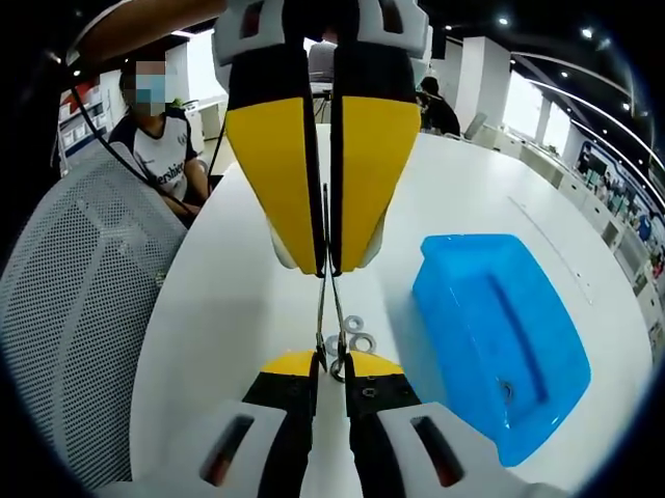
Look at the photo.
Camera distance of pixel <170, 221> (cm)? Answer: 20.7
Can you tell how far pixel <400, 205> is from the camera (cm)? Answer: 28.1
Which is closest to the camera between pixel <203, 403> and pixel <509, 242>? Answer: pixel <203, 403>
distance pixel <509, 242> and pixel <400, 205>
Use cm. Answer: 15.2
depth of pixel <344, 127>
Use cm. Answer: 4.6
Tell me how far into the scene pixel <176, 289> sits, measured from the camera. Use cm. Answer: 16.6
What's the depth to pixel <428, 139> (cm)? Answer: 60.0
